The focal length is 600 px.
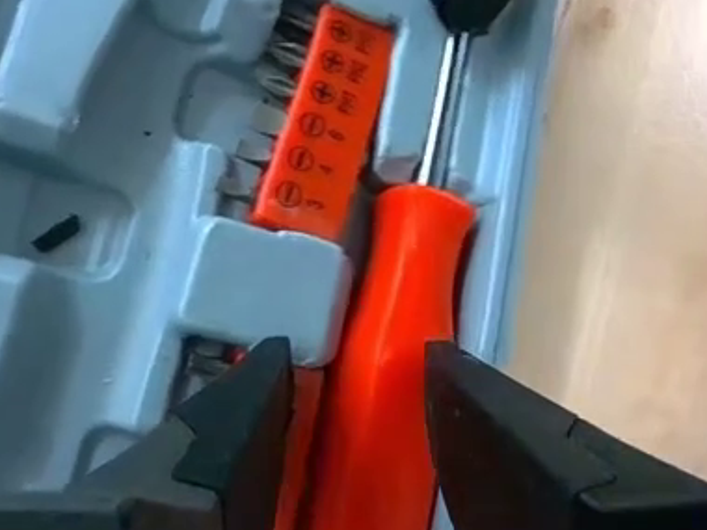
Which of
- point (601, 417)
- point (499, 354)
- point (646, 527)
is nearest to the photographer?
point (646, 527)

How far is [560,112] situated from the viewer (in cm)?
16.5

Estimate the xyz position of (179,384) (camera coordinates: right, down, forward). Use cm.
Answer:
(-3.1, 2.1, 10.5)

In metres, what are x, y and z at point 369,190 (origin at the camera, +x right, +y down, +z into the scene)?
(0.003, -0.015, 0.125)

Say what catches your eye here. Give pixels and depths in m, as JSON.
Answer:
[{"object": "orange-handled screwdriver", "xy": [374, 328], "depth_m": 0.113}]

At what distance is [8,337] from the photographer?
9.5cm

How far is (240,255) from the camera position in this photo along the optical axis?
108 millimetres

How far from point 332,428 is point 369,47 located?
0.250ft

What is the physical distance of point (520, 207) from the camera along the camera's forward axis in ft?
0.428

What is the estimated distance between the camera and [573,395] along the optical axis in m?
0.157

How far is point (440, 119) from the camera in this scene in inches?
5.02

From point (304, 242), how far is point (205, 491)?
0.062 meters

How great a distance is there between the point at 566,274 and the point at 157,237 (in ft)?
0.342

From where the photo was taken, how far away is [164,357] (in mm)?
102

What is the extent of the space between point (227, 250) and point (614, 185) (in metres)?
0.114

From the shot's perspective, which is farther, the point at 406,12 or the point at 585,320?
the point at 585,320

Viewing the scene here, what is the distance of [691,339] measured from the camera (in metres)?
0.175

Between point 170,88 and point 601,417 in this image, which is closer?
point 170,88
